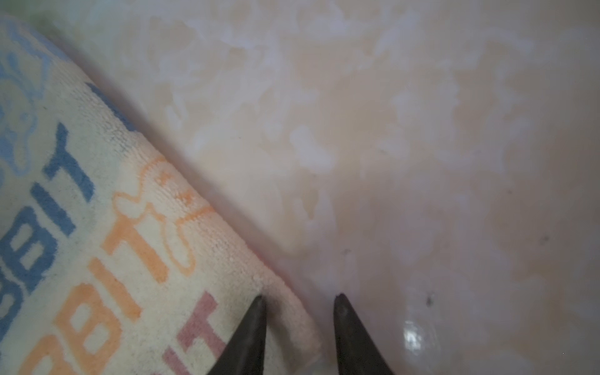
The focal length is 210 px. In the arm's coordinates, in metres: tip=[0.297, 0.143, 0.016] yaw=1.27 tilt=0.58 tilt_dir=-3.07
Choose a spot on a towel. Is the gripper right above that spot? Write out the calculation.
Towel: at (132, 279)
Going straight down, the gripper lands at: (296, 308)
Gap right in the picture ≈ -0.088 m
Gap up in the picture ≈ 0.007 m
Picture right, in the arm's axes = (cos(yaw), sin(yaw)) = (cos(1.27), sin(1.27)) = (0.296, 0.955)
Picture up, in the arm's axes = (-sin(yaw), cos(yaw)) = (-0.955, 0.296)
Move = gap right · picture right + gap up · picture up = -0.088 · (0.296, 0.955) + 0.007 · (-0.955, 0.296) = (-0.033, -0.082) m
Goal = tip + move = (0.297, 0.143) + (-0.033, -0.082) = (0.264, 0.061) m
Length of the move = √((-0.033)² + (-0.082)²) = 0.088 m
Lined up (within 0.02 m)? 0.088 ≥ 0.02, so no
